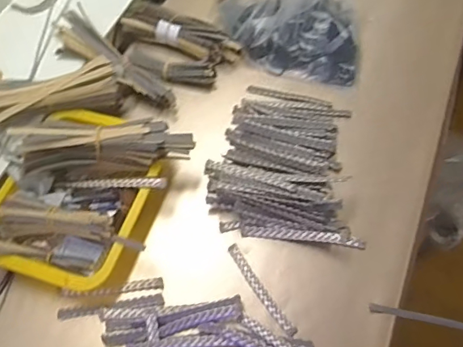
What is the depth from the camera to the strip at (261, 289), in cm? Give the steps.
Edges: (229, 246), (293, 336)
True span across the line of sight: about 13.9 cm
Span in pixels = sqrt((293 - 229)^2 + (336 - 246)^2) = 110 px
Focal length: about 450 px
Distance = focal length * true span / span in pixels = 450 * 13.9 / 110 = 56.9 cm
